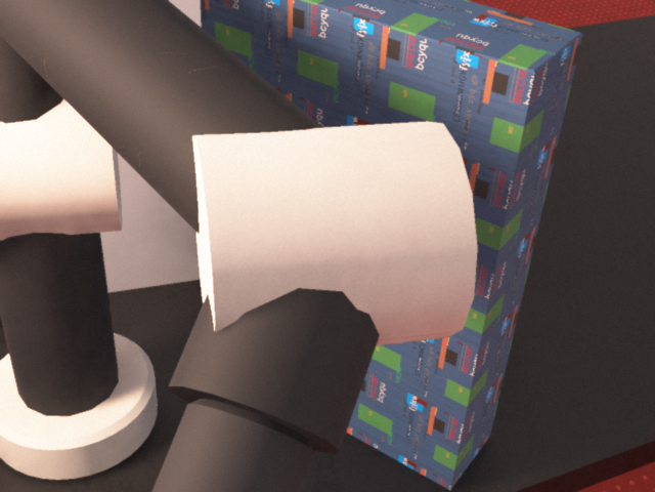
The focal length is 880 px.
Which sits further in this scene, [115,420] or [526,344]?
[526,344]

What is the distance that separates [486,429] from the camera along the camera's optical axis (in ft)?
1.868

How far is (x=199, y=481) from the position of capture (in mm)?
272

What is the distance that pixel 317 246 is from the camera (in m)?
0.282

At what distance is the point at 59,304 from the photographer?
48.7 cm

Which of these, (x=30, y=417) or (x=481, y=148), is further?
(x=30, y=417)

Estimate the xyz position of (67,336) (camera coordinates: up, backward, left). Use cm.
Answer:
(-5.1, -50.2, 14.8)

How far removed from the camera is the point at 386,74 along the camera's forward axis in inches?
16.80

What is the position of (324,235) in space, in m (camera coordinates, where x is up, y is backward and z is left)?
(0.003, -0.283, 0.001)

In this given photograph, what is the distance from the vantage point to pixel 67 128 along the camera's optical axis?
0.431m

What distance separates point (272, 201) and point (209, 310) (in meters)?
0.044

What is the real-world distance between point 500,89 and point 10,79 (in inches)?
9.07

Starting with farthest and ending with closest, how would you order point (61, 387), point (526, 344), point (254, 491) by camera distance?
point (526, 344)
point (61, 387)
point (254, 491)

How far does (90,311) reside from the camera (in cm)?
50.4

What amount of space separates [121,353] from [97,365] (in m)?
0.054

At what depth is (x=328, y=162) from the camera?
0.291 meters

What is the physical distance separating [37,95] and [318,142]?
0.629ft

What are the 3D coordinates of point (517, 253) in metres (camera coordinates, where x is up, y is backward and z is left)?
(-0.004, -0.469, -0.101)

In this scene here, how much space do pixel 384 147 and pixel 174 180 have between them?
0.081m

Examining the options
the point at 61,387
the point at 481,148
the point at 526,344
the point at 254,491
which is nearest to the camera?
the point at 254,491

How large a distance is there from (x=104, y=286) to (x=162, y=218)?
15.3 centimetres

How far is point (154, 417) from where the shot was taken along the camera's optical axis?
1.881ft
